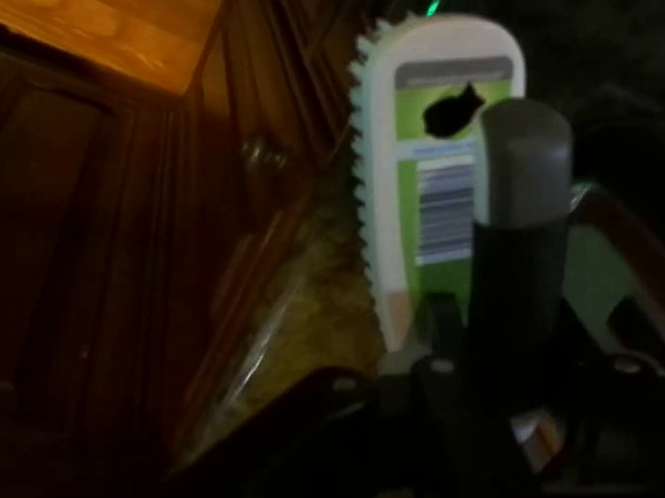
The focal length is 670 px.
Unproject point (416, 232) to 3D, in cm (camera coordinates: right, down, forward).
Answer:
(2.0, -0.4, 15.9)

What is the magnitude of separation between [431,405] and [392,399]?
0.053 ft

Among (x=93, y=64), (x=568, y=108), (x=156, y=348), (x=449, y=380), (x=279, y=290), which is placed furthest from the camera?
(x=93, y=64)

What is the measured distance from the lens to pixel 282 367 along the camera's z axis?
0.33 metres

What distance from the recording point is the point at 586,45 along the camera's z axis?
0.836 feet

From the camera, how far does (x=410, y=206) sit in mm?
157

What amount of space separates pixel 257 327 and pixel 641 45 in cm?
20.7

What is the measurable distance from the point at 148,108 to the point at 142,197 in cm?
32.2

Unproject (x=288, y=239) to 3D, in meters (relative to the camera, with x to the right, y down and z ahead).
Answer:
(-0.020, -0.004, 0.310)

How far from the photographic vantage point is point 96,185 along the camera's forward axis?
2.670ft

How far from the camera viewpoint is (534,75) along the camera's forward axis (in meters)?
0.26

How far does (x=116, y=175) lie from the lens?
0.85 metres

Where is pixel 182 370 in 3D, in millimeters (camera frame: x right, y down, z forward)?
(-112, 92, 508)

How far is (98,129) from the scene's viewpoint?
95.1cm

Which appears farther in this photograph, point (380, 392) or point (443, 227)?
point (443, 227)

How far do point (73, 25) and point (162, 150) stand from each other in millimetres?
329

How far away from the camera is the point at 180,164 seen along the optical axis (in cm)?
88.3

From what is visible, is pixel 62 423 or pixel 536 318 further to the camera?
pixel 62 423

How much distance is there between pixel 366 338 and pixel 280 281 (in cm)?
5.2

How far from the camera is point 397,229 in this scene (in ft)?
0.52

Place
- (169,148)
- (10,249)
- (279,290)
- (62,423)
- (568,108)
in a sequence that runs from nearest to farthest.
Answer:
(568,108) → (279,290) → (62,423) → (10,249) → (169,148)

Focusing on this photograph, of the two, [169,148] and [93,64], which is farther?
[93,64]

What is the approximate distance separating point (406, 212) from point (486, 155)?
0.04 metres
